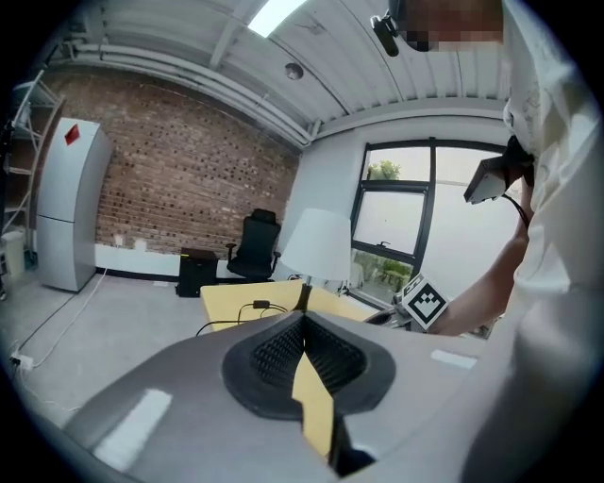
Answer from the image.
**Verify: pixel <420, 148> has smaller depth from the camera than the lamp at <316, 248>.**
no

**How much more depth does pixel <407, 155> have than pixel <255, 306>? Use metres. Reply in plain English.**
About 1.010 m.

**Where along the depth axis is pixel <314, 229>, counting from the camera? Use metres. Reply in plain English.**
About 0.358 m.

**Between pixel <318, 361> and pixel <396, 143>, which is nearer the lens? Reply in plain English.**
Pixel <318, 361> is nearer.

